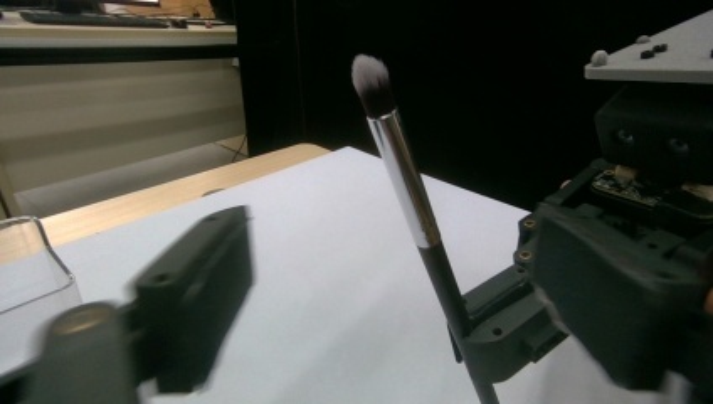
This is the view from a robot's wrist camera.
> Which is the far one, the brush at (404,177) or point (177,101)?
Between point (177,101) and the brush at (404,177), the one that lies farther from the camera is point (177,101).
